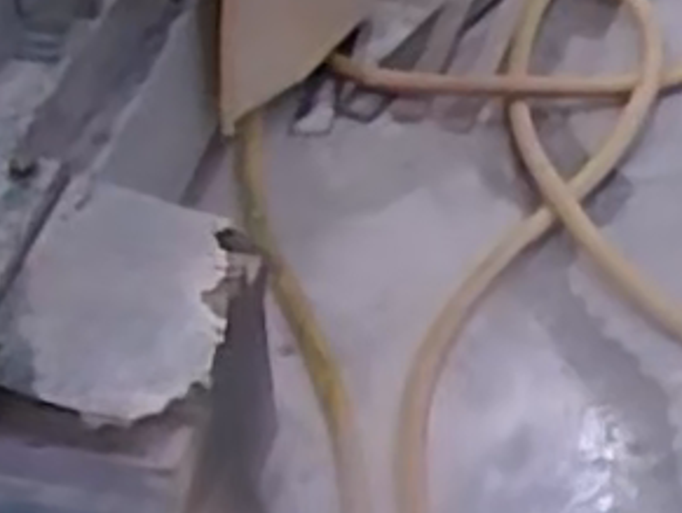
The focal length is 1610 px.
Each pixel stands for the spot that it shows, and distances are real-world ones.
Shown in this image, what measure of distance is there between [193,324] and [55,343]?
0.120m

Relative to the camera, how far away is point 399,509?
1.686 meters

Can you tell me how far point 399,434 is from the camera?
172.4 centimetres

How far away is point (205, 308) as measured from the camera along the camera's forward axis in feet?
4.594

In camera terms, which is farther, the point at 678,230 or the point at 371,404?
the point at 678,230

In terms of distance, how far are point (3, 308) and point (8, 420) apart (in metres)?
0.094

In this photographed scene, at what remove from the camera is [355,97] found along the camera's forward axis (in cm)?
215.8

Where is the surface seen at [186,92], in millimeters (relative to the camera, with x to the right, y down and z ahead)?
(-186, -197, 1924)

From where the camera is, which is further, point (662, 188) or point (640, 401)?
point (662, 188)

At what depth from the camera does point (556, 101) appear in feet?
6.880

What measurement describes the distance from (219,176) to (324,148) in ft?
0.718

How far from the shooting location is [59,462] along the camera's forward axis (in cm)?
134.5

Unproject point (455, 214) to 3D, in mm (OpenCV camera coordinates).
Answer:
(140, -51, 1951)

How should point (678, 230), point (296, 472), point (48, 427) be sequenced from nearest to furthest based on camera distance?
point (48, 427)
point (296, 472)
point (678, 230)

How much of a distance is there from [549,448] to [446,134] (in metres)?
0.546

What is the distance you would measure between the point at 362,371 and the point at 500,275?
0.699 feet

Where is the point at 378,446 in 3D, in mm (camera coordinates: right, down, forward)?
(40, 203, 1726)

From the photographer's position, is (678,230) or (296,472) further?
(678,230)

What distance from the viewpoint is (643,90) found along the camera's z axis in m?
2.111

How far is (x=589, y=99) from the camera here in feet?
6.850

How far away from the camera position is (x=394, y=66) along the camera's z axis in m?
2.133

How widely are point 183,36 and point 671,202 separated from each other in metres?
0.637

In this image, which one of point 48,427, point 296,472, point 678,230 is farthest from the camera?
point 678,230
